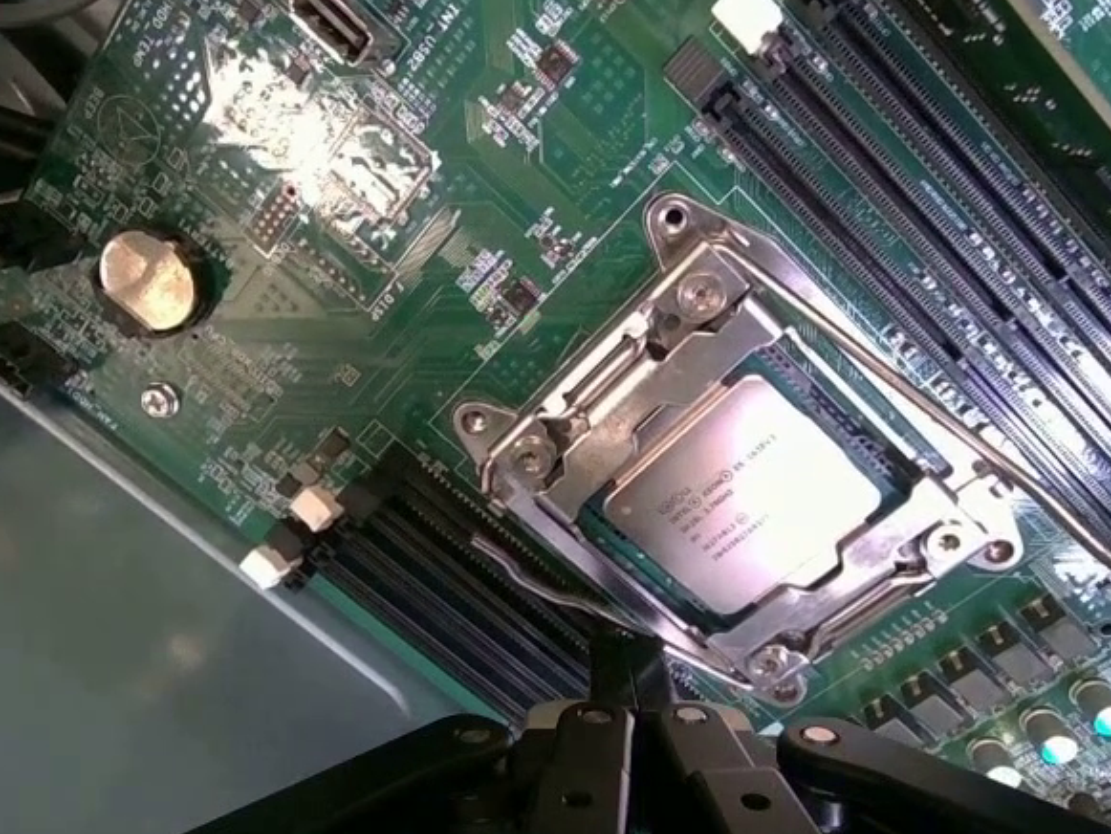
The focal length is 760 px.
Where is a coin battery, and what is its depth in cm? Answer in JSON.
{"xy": [150, 280], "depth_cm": 14.7}
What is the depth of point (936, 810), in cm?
8.4
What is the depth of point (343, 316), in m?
0.151
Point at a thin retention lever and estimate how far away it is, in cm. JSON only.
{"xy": [551, 593], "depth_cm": 16.9}
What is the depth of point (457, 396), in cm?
15.5
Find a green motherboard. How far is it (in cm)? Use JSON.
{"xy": [532, 209], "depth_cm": 13.8}
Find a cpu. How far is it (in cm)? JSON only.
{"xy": [754, 504], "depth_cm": 14.7}
